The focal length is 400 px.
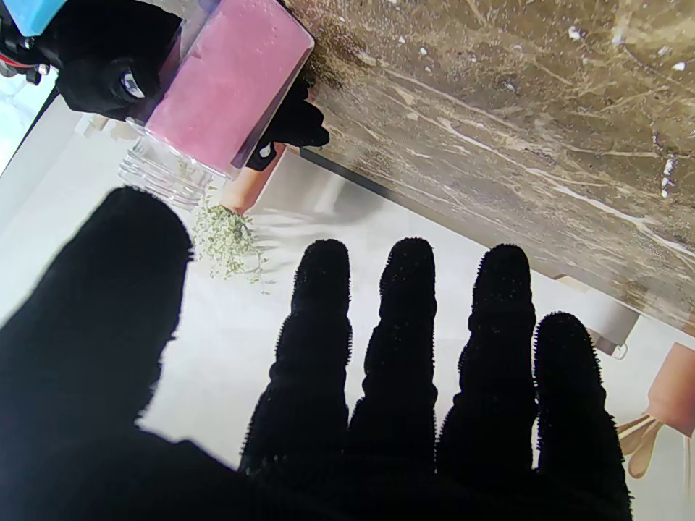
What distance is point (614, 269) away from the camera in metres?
0.349

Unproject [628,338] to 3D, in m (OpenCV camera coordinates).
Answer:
(0.387, 0.107, 0.523)

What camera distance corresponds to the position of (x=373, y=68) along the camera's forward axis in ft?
0.797

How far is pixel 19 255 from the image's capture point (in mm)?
864

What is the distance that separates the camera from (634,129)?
0.542ft

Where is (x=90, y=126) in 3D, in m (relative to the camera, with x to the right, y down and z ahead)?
(-0.551, -0.287, 0.873)

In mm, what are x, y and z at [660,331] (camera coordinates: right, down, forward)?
(425, 97, 513)

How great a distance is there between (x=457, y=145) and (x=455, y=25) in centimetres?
12.2

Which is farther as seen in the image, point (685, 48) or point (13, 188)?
point (13, 188)

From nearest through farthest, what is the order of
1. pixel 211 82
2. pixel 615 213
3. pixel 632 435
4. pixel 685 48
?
pixel 685 48
pixel 211 82
pixel 615 213
pixel 632 435

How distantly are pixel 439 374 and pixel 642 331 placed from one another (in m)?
0.284

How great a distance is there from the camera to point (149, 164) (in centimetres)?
22.3

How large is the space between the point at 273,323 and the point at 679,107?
0.643 meters

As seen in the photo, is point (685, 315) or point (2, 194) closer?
point (685, 315)

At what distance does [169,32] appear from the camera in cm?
28.6

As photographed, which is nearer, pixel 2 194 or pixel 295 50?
pixel 295 50

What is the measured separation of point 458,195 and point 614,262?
15.1 centimetres

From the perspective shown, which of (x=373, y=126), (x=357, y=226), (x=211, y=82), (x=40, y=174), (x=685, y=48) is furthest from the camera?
(x=40, y=174)

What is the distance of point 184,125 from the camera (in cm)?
21.4

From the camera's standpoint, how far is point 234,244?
757 mm

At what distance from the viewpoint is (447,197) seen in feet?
1.407

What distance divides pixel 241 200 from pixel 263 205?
4.6 cm

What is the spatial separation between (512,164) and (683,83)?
5.20 inches
